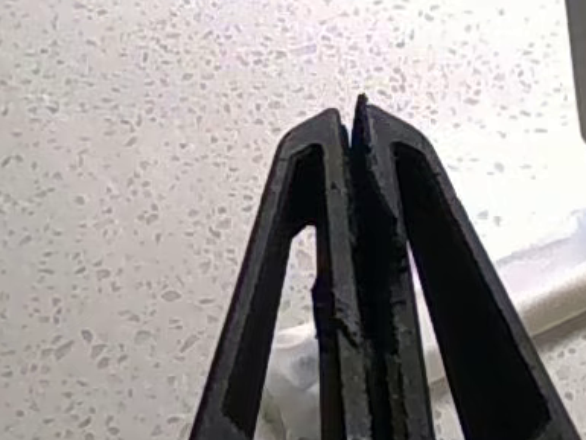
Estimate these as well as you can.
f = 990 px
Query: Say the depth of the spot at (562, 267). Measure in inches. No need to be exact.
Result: 12 in.
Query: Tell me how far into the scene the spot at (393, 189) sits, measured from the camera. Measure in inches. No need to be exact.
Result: 4 in.
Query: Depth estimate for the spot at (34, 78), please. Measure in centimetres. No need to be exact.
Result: 42 cm.
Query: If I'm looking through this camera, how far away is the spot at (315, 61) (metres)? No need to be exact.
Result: 0.40 m.
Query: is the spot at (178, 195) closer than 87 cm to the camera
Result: Yes.
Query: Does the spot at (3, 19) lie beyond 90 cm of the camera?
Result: No.
